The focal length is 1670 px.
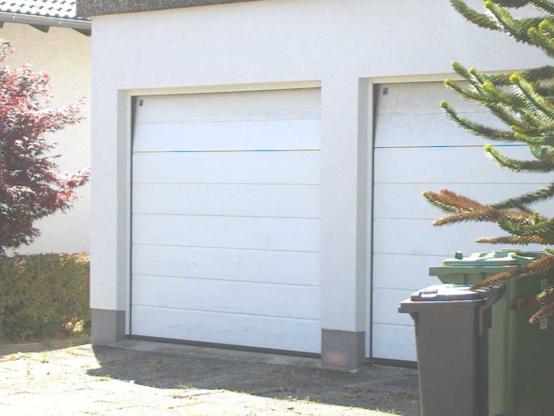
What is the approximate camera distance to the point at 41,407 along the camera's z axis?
11256 mm

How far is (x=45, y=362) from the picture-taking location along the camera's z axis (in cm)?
1381

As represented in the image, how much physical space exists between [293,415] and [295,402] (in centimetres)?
66

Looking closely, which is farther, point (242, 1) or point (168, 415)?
point (242, 1)

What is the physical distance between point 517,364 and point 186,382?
3.86 meters

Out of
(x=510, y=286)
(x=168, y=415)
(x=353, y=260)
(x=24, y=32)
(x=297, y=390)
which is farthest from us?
(x=24, y=32)

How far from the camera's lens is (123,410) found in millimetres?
10891

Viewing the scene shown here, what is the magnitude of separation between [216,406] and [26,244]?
22.2ft

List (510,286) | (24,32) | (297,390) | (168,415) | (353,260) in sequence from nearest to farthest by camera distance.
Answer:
(510,286), (168,415), (297,390), (353,260), (24,32)

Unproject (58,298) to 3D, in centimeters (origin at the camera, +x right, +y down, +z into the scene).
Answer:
(-223, 91, 1700)

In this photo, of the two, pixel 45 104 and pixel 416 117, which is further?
pixel 45 104

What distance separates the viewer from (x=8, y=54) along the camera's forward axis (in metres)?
21.2

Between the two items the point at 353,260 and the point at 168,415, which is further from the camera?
the point at 353,260

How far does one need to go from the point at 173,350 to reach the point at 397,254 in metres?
2.49

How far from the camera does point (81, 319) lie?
1733cm

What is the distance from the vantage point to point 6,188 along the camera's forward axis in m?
17.3

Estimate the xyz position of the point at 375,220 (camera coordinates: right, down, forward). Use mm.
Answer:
(742, 92, 12551)

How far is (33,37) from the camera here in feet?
70.4

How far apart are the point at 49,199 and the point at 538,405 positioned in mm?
9265

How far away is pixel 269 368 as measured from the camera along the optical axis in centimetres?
1291

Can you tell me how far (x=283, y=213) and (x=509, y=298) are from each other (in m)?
4.85

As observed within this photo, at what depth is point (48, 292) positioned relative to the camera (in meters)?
16.9

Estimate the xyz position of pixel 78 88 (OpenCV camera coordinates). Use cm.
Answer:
(-262, -157, 2198)
